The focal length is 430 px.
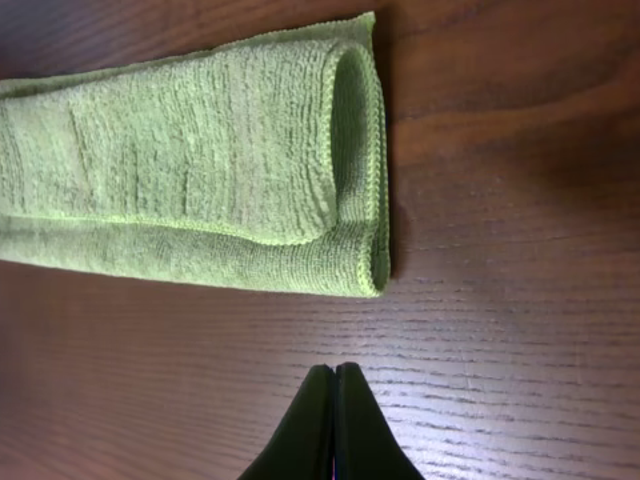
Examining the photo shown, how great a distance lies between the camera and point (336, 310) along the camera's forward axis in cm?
18.7

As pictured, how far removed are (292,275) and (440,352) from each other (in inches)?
2.55

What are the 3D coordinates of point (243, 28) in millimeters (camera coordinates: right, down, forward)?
(-35, -98, 200)

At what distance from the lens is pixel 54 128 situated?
0.248 m

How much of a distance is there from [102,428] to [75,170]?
6.45 inches

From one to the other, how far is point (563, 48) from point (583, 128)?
0.088 ft

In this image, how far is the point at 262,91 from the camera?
16.3 centimetres

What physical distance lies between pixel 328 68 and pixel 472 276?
0.089 metres

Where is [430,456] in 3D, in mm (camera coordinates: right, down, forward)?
(44, 86, 171)

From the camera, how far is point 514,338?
5.98 inches

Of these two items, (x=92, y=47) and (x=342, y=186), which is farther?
(x=92, y=47)

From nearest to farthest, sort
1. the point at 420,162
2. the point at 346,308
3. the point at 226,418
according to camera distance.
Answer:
the point at 420,162 < the point at 346,308 < the point at 226,418

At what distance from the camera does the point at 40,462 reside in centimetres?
32.1

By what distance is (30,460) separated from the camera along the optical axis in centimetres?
32.9

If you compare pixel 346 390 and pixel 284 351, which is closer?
pixel 346 390

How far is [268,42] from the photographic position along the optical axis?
189 millimetres

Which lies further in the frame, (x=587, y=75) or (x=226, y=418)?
(x=226, y=418)

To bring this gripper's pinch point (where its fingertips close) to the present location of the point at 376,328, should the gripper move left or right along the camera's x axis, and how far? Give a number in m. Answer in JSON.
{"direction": "right", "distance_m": 0.021}

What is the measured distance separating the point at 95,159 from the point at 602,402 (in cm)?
25.8

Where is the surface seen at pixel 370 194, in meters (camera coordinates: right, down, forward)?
(0.019, -0.017, 0.164)

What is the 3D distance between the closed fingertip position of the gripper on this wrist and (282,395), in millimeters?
119

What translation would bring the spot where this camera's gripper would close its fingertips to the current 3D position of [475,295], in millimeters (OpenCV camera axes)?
(55, -14, 62)

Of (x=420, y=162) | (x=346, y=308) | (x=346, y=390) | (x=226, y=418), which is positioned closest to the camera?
(x=346, y=390)

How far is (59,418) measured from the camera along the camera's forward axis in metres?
0.304

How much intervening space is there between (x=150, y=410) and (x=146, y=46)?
205 mm

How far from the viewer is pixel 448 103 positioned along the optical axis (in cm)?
15.7

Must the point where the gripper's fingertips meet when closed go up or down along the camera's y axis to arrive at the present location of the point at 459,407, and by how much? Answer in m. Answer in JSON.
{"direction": "down", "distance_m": 0.029}
